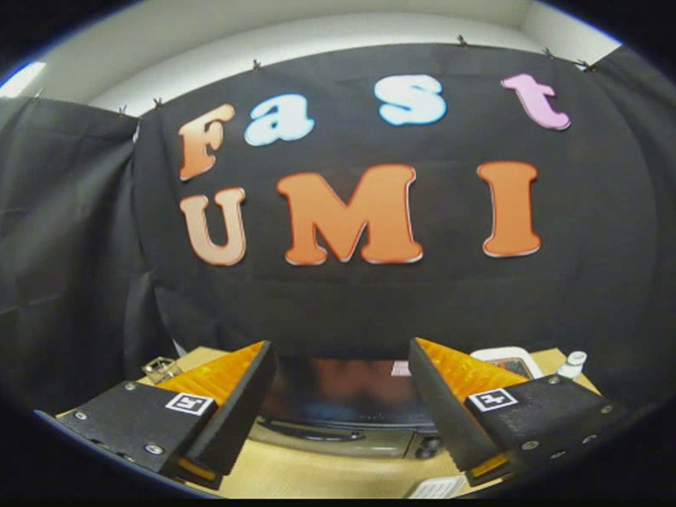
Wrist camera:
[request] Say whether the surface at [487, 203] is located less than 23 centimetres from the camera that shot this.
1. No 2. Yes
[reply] 1. No
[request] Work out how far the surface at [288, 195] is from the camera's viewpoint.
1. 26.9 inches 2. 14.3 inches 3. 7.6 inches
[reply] 1. 26.9 inches
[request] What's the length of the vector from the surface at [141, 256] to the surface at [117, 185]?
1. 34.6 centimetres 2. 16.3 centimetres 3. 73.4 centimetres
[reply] 1. 34.6 centimetres
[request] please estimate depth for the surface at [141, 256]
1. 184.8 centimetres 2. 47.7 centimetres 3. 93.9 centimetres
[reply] 3. 93.9 centimetres
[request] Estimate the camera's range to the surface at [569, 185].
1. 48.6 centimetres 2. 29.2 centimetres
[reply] 1. 48.6 centimetres
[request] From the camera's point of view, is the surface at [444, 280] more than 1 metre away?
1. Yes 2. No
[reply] 2. No
